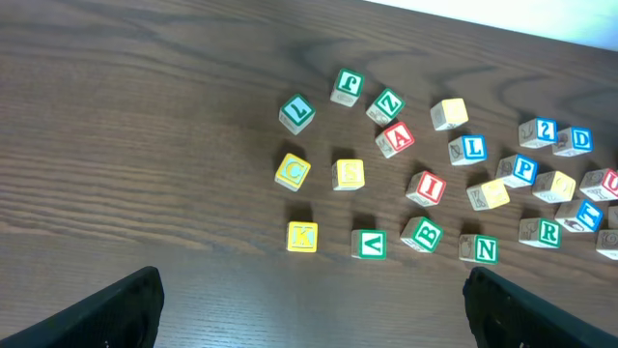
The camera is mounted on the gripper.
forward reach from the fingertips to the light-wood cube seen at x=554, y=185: 11 inches
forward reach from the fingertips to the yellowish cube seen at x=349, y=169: 10 inches
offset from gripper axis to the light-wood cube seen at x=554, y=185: Right 12 inches and down 4 inches
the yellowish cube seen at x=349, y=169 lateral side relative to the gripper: Right
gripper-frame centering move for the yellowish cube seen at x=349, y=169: Right 2 inches and down 3 inches
